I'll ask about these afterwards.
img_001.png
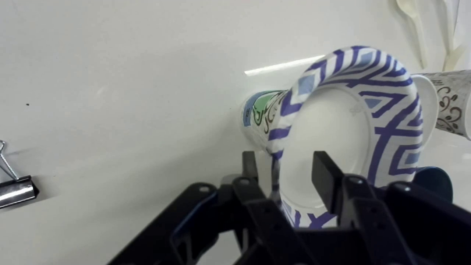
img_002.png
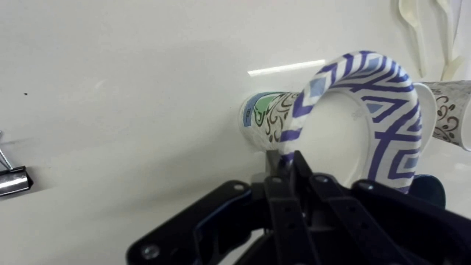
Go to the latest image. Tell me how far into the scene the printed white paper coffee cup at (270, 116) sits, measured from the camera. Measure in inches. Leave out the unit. 9.1
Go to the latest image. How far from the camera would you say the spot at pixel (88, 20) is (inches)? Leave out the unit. 8.9
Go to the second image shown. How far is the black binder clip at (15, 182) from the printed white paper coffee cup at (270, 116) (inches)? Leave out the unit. 8.6
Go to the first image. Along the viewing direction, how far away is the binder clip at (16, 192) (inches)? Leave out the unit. 8.9
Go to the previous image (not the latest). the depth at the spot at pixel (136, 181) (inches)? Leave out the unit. 10.9
